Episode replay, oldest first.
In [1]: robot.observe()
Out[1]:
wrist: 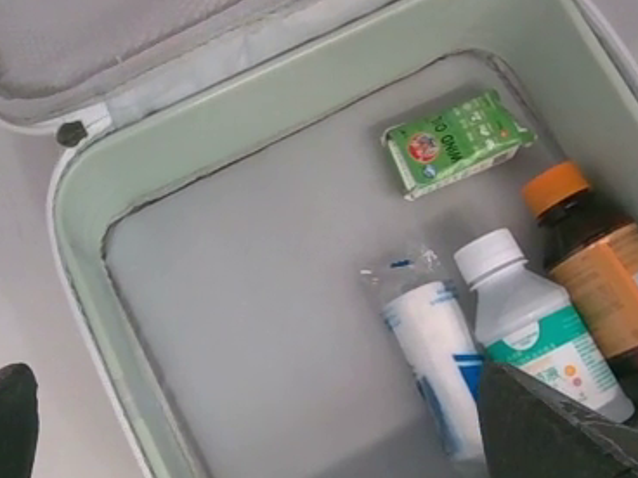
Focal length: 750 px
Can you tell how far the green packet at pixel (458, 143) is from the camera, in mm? 377
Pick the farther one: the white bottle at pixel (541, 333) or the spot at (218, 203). spot at (218, 203)
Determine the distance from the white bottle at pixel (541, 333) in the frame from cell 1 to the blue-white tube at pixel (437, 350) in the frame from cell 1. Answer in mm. 45
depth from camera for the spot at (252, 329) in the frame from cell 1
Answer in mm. 370
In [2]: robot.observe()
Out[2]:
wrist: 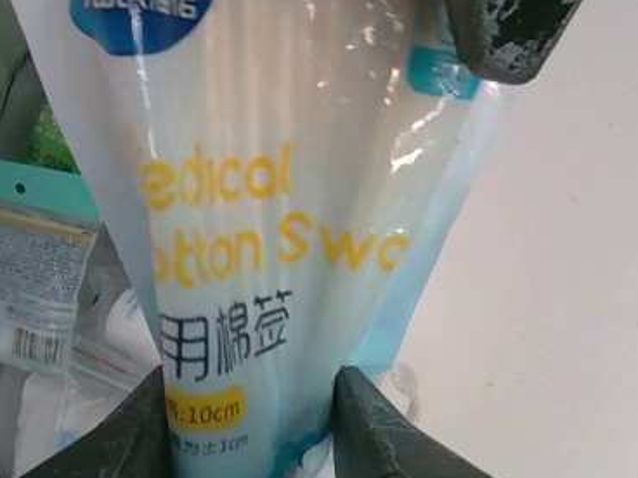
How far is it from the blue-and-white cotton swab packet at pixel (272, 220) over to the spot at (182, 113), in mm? 21
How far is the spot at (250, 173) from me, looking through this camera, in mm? 110
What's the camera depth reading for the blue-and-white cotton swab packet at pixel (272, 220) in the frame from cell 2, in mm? 113
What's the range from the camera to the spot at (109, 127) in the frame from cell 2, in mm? 107
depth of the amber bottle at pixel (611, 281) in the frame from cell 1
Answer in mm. 338
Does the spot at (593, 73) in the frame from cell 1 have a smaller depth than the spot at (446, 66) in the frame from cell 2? no
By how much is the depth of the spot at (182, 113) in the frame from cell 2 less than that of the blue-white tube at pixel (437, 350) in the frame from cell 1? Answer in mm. 234
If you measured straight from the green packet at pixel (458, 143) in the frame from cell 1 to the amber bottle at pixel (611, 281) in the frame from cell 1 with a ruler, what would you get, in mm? 97
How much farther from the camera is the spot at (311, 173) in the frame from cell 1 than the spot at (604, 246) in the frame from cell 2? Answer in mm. 80
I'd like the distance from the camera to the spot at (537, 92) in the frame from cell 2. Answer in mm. 324
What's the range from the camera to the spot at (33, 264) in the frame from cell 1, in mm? 383
